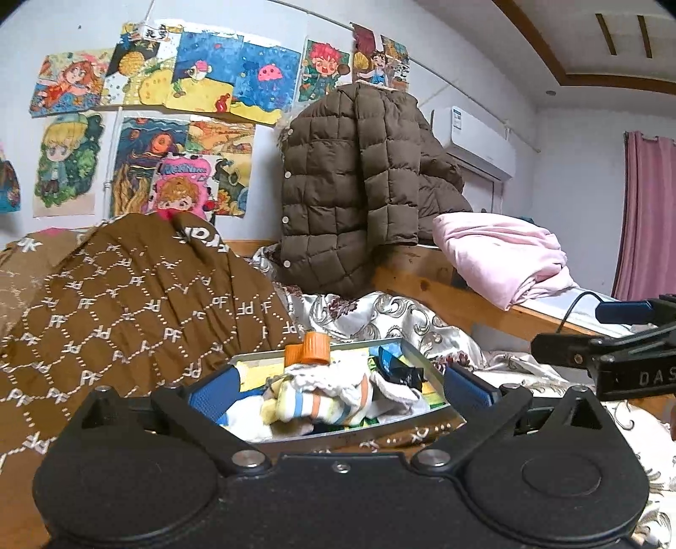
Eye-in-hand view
The camera depth at the smooth pink folded cloth located at column 502, row 254 is 60 centimetres.
As far as I can tell, the silvery satin bedspread located at column 380, row 312 is 71 centimetres from the camera.
Seen from the camera, the bunched white sock located at column 324, row 381 lies at a depth of 42 centimetres.
From the viewpoint of this photo, the surface at column 111, row 270 is 55 centimetres away.
